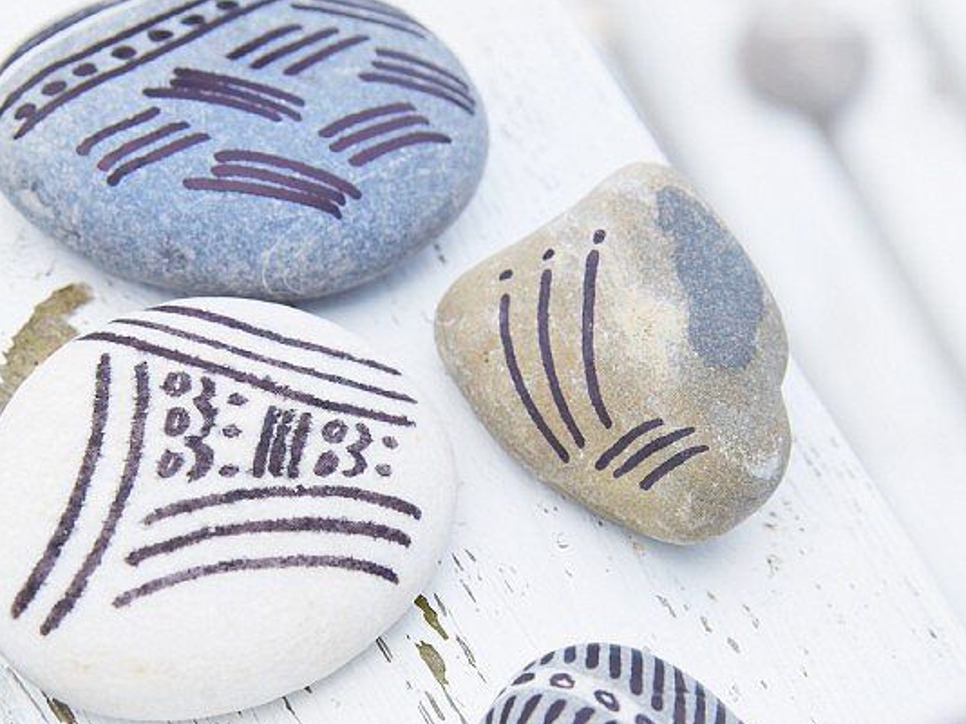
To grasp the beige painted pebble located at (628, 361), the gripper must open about 43 mm.
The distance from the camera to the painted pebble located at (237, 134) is 393 mm.
